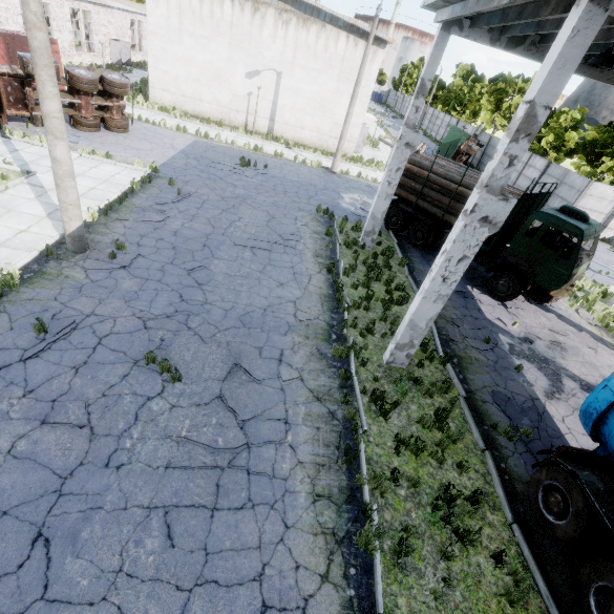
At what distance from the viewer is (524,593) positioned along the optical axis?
537cm

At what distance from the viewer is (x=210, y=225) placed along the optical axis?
13.1 m

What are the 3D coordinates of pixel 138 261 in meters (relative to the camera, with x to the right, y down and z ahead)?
(-5.14, -1.37, 10.16)

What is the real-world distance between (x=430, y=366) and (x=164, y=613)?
791cm

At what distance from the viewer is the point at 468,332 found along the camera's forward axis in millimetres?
11557

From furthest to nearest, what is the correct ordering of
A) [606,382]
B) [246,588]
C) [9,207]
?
[9,207] > [606,382] > [246,588]

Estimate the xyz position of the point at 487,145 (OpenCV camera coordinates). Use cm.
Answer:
(2061, -1846, 3876)

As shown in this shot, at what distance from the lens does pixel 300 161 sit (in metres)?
23.8

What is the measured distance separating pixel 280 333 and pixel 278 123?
23.3m

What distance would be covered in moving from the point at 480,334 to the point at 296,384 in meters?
7.32

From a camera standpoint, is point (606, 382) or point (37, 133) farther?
point (37, 133)

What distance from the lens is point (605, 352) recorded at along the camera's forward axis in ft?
42.1

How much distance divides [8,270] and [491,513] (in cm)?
1192

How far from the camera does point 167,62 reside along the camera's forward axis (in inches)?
963

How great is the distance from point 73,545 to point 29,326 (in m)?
4.86

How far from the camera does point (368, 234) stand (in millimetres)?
14479

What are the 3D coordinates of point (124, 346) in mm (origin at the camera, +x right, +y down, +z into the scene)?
(-4145, 907, 7563)

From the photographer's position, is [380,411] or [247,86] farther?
[247,86]

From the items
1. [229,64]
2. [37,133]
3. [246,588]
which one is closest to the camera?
[246,588]

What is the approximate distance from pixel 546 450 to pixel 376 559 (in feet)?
14.6

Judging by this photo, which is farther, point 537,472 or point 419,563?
point 537,472

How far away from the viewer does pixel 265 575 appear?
494 cm

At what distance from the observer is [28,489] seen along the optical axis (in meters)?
5.04
